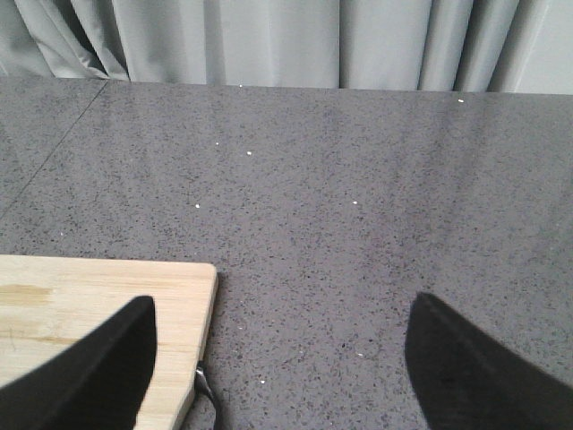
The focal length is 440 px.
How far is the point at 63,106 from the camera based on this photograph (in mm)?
567

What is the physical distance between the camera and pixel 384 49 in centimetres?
59.0

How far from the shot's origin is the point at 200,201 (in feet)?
1.419

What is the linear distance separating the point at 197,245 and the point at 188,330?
9.8 cm

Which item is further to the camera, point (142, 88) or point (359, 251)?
point (142, 88)

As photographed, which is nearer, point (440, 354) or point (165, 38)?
point (440, 354)

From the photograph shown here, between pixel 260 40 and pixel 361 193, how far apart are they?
0.289m

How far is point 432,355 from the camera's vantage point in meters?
0.101

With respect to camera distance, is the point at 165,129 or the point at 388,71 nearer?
the point at 165,129

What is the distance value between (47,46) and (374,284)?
0.549m

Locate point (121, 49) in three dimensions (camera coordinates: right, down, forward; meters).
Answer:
(-0.230, -0.213, 0.605)

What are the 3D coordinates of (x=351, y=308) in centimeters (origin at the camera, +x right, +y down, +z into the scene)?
(4.8, 8.0, 33.9)

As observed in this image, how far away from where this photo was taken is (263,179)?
0.460 meters

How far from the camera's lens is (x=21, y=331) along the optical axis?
30.1 cm

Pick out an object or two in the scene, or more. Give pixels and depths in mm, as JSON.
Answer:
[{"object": "speckled dark-grey worktop", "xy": [358, 179], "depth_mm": 463}]

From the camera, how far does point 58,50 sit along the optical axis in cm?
60.3

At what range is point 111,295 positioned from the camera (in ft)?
1.063

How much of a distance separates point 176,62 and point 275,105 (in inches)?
6.40
